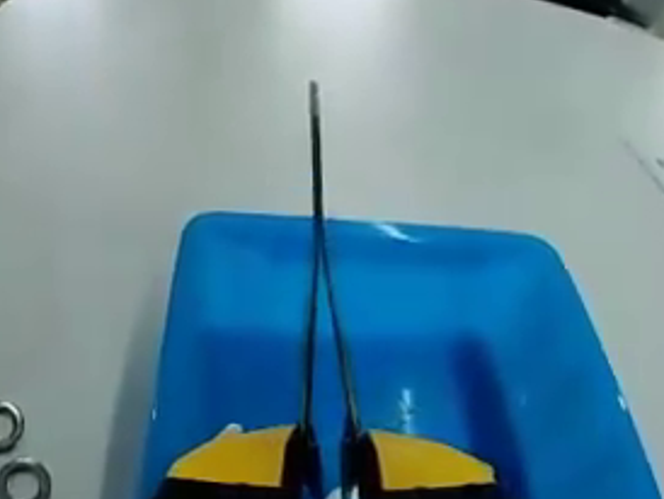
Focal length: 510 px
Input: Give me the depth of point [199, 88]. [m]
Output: 0.311
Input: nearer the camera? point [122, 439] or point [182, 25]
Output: point [122, 439]
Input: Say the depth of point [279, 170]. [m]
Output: 0.261
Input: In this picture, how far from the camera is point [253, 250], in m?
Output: 0.154
